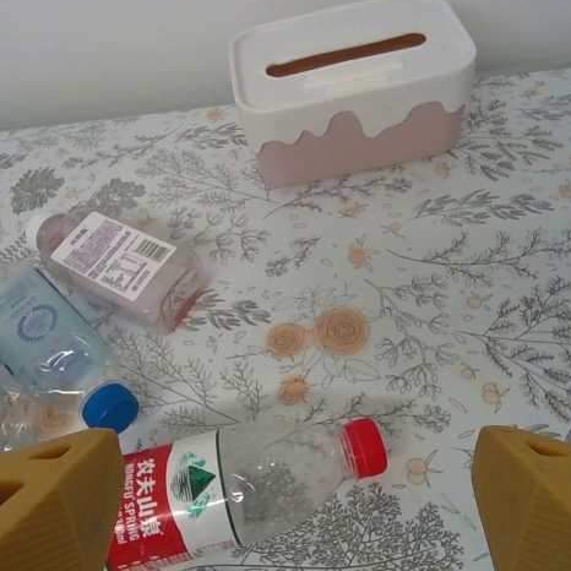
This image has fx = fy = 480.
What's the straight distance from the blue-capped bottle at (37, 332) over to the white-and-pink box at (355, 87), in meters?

About 0.29 meters

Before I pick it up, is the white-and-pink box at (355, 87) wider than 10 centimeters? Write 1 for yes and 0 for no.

1

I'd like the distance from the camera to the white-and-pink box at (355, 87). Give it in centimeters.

About 36 centimeters

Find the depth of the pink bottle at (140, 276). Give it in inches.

About 14 inches

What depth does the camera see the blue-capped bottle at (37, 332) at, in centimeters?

About 32 centimeters

